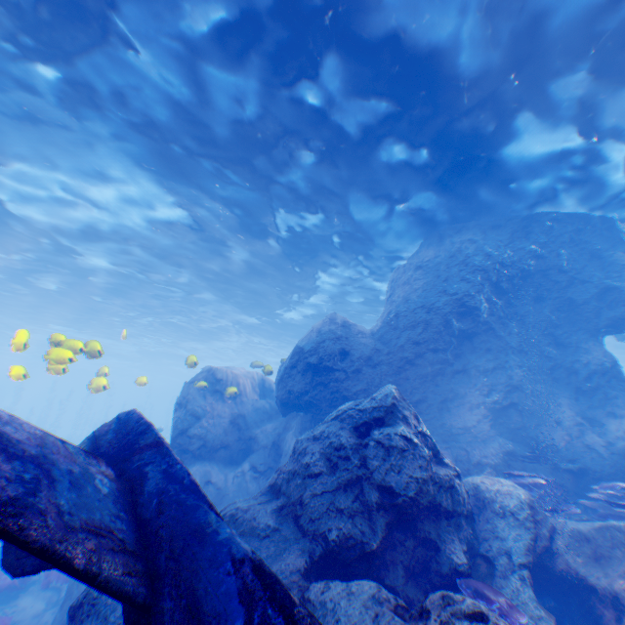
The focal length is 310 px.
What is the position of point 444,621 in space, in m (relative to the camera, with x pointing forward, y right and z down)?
(2.93, 1.24, 2.89)

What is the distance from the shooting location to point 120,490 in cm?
324

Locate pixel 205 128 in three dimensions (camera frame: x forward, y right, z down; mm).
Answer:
(9734, -3331, -5734)

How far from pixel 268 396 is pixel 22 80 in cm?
1332

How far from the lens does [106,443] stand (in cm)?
422

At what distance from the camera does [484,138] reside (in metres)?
9.48

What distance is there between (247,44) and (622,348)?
127 ft

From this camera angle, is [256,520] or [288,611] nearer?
[288,611]

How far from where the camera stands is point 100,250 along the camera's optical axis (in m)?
17.5

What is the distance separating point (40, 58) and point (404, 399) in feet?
40.8

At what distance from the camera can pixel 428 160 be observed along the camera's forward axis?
10391 millimetres

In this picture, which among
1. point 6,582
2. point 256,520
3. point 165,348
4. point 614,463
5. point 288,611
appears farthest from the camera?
point 165,348

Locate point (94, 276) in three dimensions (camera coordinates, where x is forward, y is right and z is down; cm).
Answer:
(2092, -1461, -239)

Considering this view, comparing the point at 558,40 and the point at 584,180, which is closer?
the point at 558,40

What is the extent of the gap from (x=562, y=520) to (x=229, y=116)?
1364 cm

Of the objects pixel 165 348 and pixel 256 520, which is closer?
pixel 256 520

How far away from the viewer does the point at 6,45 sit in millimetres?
7832

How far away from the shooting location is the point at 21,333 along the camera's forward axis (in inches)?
293

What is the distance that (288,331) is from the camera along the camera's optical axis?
30562mm

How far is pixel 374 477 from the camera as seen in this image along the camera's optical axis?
5.17m

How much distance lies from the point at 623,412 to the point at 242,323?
25201mm

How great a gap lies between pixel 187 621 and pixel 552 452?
1159cm

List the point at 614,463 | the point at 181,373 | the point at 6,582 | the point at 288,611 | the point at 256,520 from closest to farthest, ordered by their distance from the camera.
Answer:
the point at 288,611 < the point at 256,520 < the point at 614,463 < the point at 6,582 < the point at 181,373
